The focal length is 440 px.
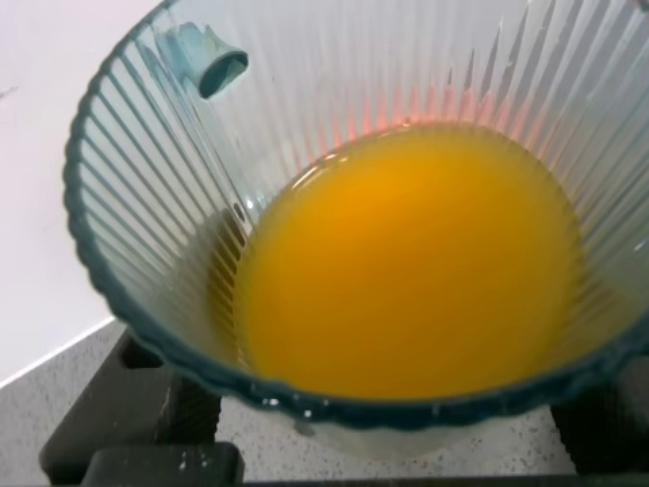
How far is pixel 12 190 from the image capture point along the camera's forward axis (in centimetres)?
33.3

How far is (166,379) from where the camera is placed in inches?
3.05

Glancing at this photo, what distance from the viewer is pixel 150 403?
0.07 metres

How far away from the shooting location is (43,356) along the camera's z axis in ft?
1.57

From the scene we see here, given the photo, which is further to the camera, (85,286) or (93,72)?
(85,286)

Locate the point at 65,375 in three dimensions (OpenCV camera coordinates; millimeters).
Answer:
(-268, 136, 457)

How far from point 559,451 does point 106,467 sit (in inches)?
10.10

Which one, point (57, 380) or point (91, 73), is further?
point (57, 380)

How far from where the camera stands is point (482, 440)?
0.26 metres

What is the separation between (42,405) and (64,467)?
47.6 centimetres

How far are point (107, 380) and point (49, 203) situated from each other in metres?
0.33

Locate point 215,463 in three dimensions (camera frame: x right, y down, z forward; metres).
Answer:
(-0.016, 0.031, 0.063)

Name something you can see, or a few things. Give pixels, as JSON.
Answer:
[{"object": "orange liquid", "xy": [413, 257]}]

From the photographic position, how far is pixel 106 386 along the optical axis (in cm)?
7.6

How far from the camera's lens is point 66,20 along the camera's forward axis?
265 mm

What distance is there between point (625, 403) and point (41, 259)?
17.10 inches

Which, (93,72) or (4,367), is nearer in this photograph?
(93,72)

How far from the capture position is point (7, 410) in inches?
18.41
